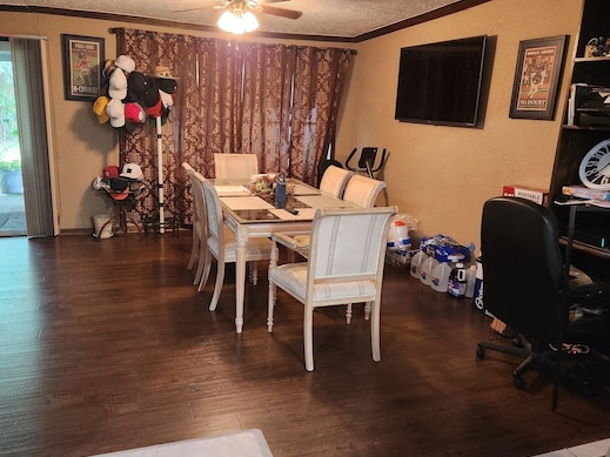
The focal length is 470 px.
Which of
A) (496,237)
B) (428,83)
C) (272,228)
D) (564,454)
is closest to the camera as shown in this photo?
(564,454)

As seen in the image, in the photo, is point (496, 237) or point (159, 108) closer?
point (496, 237)

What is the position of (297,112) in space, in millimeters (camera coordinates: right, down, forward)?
(-94, -1453, 5894)

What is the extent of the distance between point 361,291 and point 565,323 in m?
1.05

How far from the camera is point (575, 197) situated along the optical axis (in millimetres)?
2905

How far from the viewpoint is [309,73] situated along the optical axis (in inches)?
229

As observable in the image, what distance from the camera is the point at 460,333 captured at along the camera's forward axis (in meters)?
3.35

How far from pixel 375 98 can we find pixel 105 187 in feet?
10.6

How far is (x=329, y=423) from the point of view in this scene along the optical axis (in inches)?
90.3

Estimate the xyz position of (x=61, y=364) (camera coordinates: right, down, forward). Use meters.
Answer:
(-1.38, 0.77, 2.60)

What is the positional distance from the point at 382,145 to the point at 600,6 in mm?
2771

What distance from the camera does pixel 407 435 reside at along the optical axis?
2.25 meters

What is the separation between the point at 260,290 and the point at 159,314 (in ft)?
2.98

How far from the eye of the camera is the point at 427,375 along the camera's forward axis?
277cm

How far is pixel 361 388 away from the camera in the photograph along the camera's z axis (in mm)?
2609

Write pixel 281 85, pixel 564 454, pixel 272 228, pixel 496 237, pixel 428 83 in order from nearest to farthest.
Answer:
pixel 564 454
pixel 496 237
pixel 272 228
pixel 428 83
pixel 281 85

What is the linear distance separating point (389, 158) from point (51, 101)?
3.69 metres

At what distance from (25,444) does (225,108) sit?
4.26m

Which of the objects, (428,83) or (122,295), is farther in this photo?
(428,83)

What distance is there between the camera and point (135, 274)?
4065 mm

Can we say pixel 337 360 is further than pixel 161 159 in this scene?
No

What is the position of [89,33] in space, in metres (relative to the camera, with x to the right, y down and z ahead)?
(-2.26, -2.05, 4.83)

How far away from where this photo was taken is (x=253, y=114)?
5.69 meters
